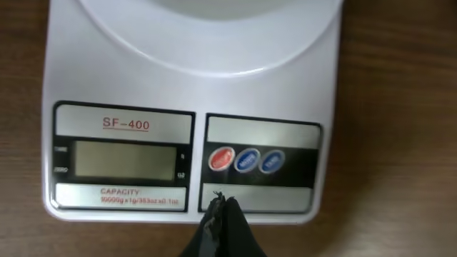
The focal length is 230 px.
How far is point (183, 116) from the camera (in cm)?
12.2
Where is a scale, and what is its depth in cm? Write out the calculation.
Position in the image: (189, 84)
Edges: (42, 111), (333, 111)
Apparent size = 333 − 42 = 291 px
Physical size ≈ 15.4 cm
Distance from the camera = focal length × physical size / apparent size = 230 × 15.4 / 291 = 12.2 cm
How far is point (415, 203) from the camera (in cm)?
17.0
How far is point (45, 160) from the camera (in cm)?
11.4
